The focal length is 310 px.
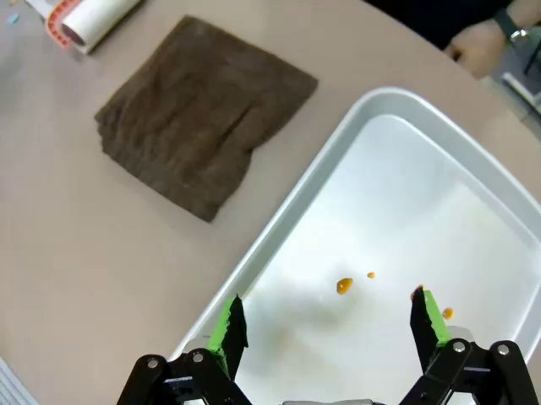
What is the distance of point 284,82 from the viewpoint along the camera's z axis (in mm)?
260

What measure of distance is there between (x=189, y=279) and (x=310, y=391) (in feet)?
0.452

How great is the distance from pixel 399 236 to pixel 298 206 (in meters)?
0.091

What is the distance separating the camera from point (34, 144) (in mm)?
269

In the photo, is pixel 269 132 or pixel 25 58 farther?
pixel 25 58

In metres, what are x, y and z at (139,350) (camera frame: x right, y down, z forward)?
(-0.109, 0.120, 0.234)

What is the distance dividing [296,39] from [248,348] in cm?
29.1

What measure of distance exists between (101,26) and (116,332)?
1.034 ft

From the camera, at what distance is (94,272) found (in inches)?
9.67

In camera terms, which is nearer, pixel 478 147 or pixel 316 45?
pixel 478 147

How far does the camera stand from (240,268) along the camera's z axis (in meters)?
0.216

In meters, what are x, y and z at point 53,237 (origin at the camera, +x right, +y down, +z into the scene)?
(-0.207, 0.025, 0.252)

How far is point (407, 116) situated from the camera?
25.5 centimetres

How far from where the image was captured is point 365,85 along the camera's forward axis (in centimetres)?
26.6

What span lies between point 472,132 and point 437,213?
0.101 metres

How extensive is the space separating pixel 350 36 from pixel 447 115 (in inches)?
5.01

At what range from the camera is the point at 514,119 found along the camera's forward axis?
0.259 meters

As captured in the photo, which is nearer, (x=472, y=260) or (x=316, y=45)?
(x=472, y=260)

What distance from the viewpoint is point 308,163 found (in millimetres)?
255

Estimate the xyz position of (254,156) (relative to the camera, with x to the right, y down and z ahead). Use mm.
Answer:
(-10, -47, 257)

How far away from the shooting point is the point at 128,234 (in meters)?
0.250
